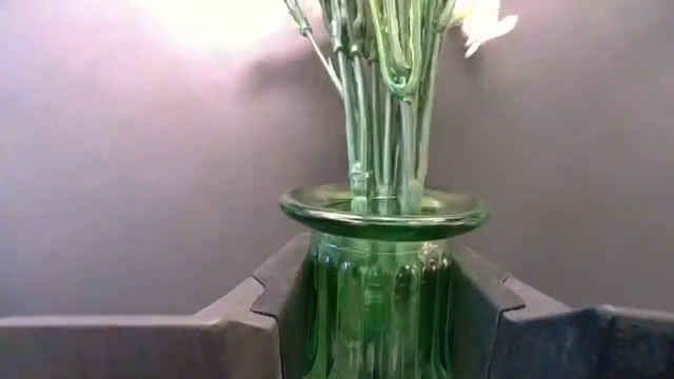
does the surface at (356, 21) sit further than 19 centimetres away from the lens
Write 1 for yes and 0 for no. 0
Which one's nearer, the surface at (98, 308) or the surface at (419, 118)? Use a full sentence. Comparing the surface at (98, 308) with the surface at (419, 118), the nearer to the camera is the surface at (419, 118).
Give me the depth of the surface at (43, 66). Use a full sentence. The surface at (43, 66) appears at a camera distance of 23.2 centimetres.
What is the distance between the surface at (356, 21) and the surface at (400, 256), measured point to point? Use a full sentence. As the crow flies, the surface at (356, 21) to the surface at (400, 256) is 5.7 centimetres.
Distance from camera to the surface at (428, 242): does it exceed 4 centimetres? Write 1 for yes and 0 for no. 1
What's the camera depth reading for the surface at (400, 256)? Use a full sentence. Seen from the camera, the surface at (400, 256) lies at a depth of 7.9 centimetres.
What distance is the surface at (83, 125) from the camera at? Use a full sentence. From the viewpoint of this photo, the surface at (83, 125) is 21.4 centimetres away.
